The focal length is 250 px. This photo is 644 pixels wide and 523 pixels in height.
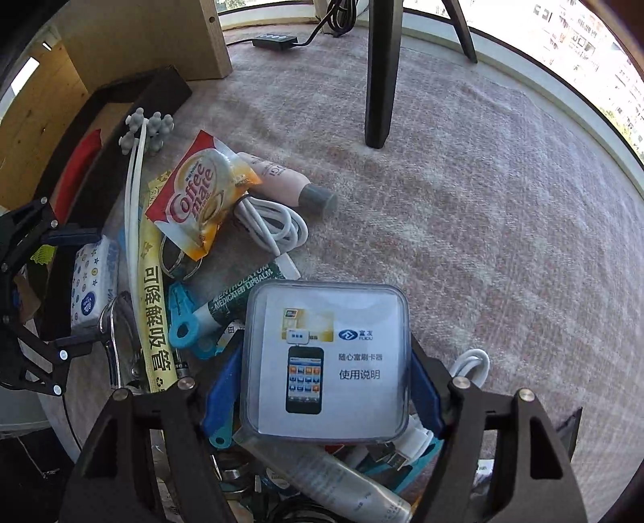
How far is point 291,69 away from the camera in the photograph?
0.176 meters

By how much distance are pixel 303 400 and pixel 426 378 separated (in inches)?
1.86

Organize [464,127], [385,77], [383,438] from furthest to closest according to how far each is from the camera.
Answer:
[464,127], [385,77], [383,438]

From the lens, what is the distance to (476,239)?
0.125 meters

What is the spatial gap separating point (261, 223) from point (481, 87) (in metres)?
0.229

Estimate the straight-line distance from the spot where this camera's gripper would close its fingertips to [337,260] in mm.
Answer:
42

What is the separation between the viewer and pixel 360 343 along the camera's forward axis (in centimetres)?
9.4

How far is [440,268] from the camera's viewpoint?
0.414ft

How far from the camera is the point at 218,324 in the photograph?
0.124m

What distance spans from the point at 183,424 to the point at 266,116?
0.658 ft

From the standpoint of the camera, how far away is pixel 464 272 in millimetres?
123

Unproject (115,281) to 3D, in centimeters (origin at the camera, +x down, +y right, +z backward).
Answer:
(1.2, -18.3, -16.2)

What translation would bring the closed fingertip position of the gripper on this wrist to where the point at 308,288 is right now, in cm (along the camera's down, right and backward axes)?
(-2.8, -0.7, 2.7)

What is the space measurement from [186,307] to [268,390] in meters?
0.071

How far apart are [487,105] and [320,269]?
0.199m

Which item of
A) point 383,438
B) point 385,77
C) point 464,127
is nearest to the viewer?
point 383,438

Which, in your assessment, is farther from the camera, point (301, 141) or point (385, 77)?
point (301, 141)

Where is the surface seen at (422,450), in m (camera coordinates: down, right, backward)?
(0.092, 0.050, -0.092)

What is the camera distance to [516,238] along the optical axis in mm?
121

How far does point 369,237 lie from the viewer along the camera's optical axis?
135mm

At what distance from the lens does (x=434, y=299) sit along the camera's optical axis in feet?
0.405

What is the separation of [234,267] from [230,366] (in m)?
0.071

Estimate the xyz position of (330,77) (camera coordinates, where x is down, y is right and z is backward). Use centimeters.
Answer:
(-16.3, 0.7, -16.6)

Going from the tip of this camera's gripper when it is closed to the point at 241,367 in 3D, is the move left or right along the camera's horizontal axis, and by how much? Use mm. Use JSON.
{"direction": "left", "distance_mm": 36}

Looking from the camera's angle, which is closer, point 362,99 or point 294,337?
point 294,337

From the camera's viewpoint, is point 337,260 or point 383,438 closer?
point 383,438

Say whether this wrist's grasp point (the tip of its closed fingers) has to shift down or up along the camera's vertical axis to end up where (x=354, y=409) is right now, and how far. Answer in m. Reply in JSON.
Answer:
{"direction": "down", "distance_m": 0.019}
